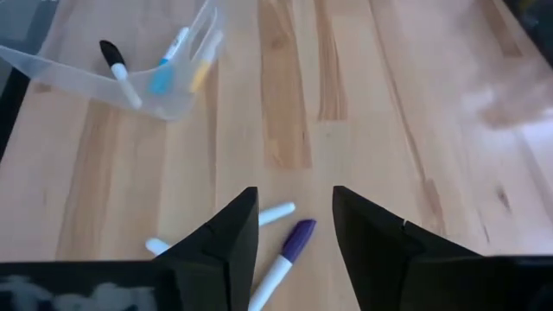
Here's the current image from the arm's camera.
- estimated depth of the spot at (125, 206): 23.3cm
- estimated depth of the spot at (199, 191): 24.1cm
- estimated depth of the spot at (401, 248): 6.2cm
- estimated depth of the spot at (129, 143): 25.6cm
